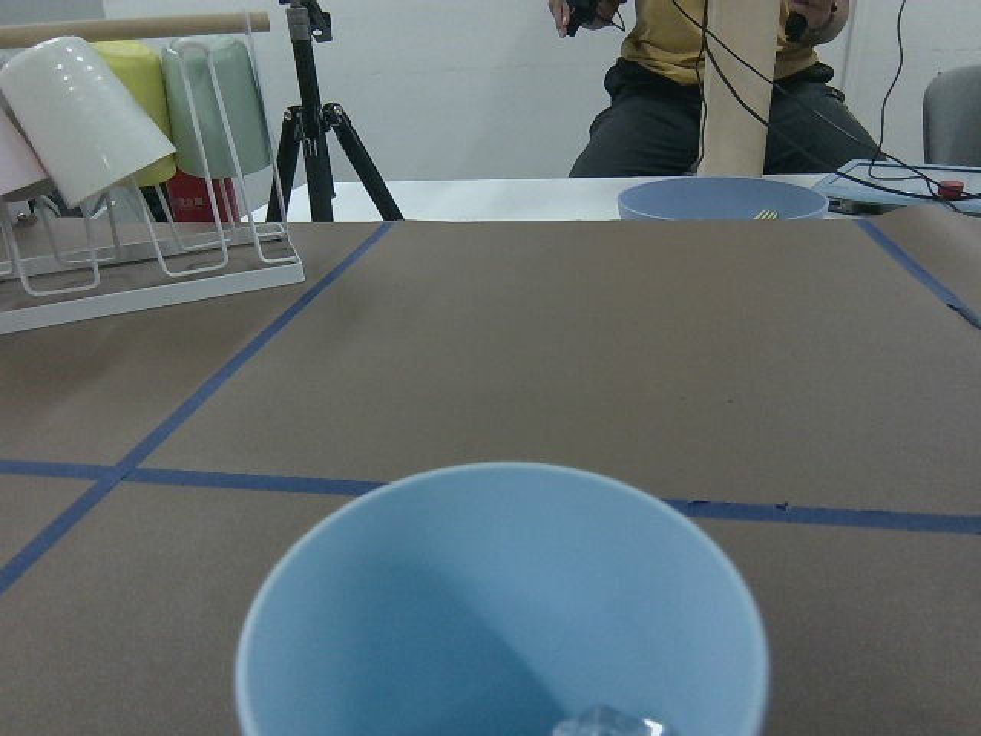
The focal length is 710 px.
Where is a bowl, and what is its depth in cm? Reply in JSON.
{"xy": [685, 198], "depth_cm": 77.4}
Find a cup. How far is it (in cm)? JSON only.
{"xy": [94, 137], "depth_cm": 42.4}
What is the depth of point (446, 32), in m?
2.316
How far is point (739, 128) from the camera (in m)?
1.106
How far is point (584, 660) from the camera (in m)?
0.168
